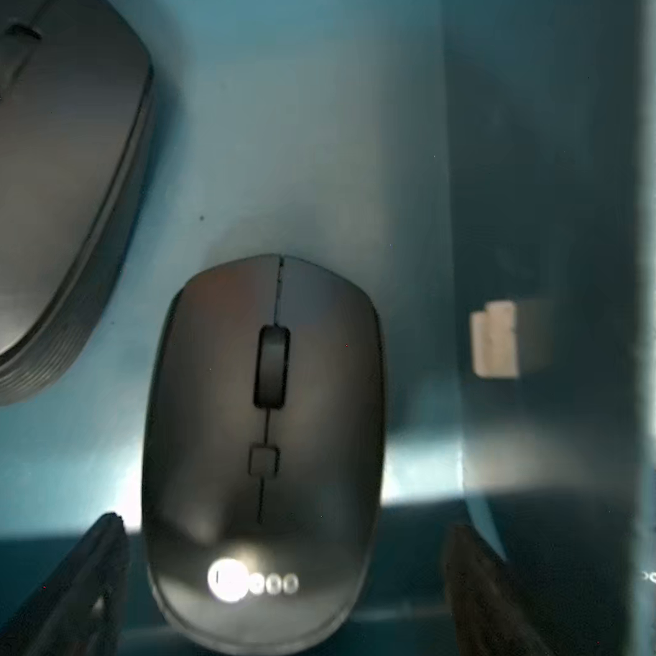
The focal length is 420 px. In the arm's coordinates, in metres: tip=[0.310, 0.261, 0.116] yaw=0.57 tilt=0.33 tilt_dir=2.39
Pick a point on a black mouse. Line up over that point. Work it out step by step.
Black mouse: pixel (264, 455)
Spot straight below the gripper: (305, 548)
Error right in the image ≈ -0.008 m
Error up in the image ≈ 0.022 m
Image right, in the arm's axes = (cos(yaw), sin(yaw)) = (cos(0.57), sin(0.57)) = (0.842, 0.540)
Image up, in the arm's axes = (-sin(yaw), cos(yaw)) = (-0.540, 0.842)
Move = error right · image right + error up · image up = -0.008 · (0.842, 0.540) + 0.022 · (-0.540, 0.842) = (-0.019, 0.014) m
Goal = tip + move = (0.310, 0.261) + (-0.019, 0.014) = (0.291, 0.275) m
Distance to move = √((-0.019)² + 0.014²) = 0.024 m
Already lined up (within 0.02 m)? 0.024 ≥ 0.02, so no
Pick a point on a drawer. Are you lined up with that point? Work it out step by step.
Drawer: pixel (300, 140)
Spot straight below the gripper: (305, 548)
Error right in the image ≈ -0.004 m
Error up in the image ≈ 0.088 m
Image right, in the arm's axes = (cos(yaw), sin(yaw)) = (cos(0.57), sin(0.57)) = (0.842, 0.540)
Image up, in the arm's axes = (-sin(yaw), cos(yaw)) = (-0.540, 0.842)
Move = error right · image right + error up · image up = -0.004 · (0.842, 0.540) + 0.088 · (-0.540, 0.842) = (-0.051, 0.072) m
Goal = tip + move = (0.310, 0.261) + (-0.051, 0.072) = (0.259, 0.333) m
Distance to move = √((-0.051)² + 0.072²) = 0.088 m
Lined up (within 0.02 m)? 0.088 ≥ 0.02, so no
